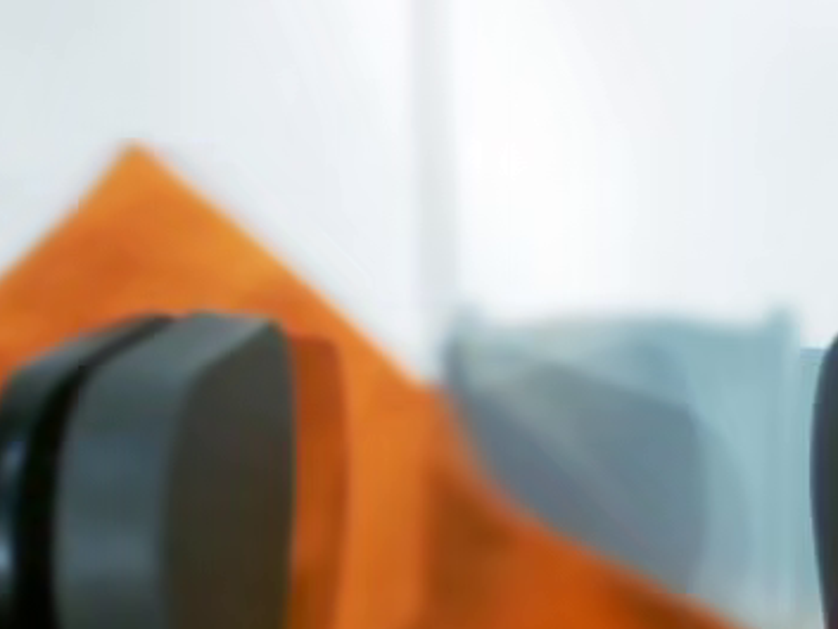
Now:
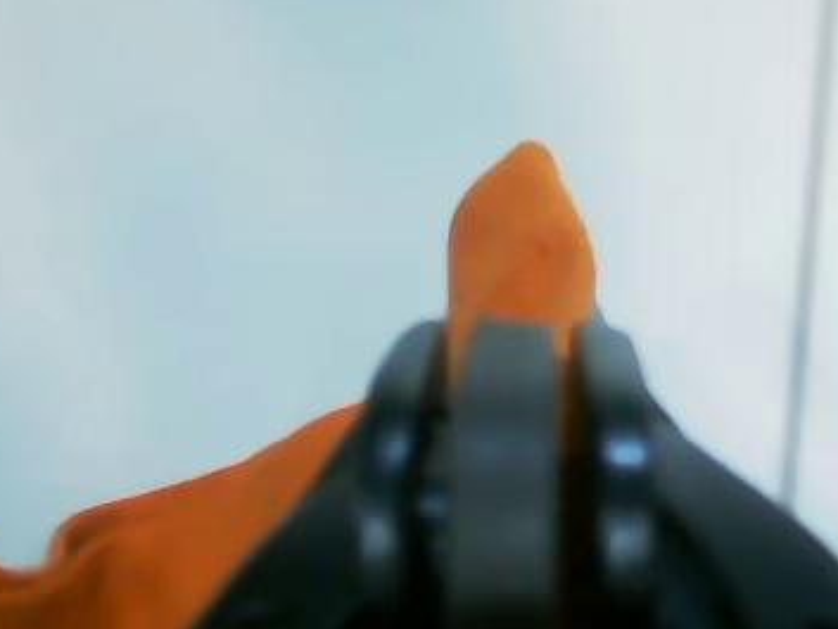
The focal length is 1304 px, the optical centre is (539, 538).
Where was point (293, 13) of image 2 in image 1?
out of view
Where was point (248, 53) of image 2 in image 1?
out of view
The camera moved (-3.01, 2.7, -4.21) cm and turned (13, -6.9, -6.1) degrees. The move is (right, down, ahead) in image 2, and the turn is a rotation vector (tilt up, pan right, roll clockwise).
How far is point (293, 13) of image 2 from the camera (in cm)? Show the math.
Same point in image 1: out of view, so can't triangulate
Depth by eye ~ 19.2 cm
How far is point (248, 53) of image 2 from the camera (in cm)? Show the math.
Same point in image 1: out of view, so can't triangulate
Depth by eye ~ 19.3 cm
